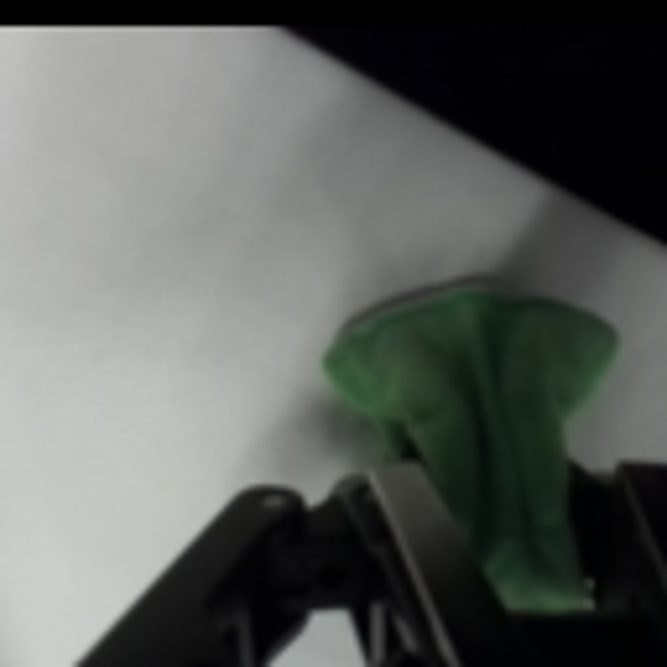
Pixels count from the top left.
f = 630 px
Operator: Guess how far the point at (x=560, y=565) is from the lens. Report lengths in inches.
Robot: 4.7 in
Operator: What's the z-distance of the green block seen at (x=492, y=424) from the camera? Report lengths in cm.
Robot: 13.1 cm
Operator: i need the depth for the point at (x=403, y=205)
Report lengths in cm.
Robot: 16.3 cm
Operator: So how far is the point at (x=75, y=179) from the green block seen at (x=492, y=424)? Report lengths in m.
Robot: 0.121 m
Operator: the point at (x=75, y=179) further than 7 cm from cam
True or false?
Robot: true
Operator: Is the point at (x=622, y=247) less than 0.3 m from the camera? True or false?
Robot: true
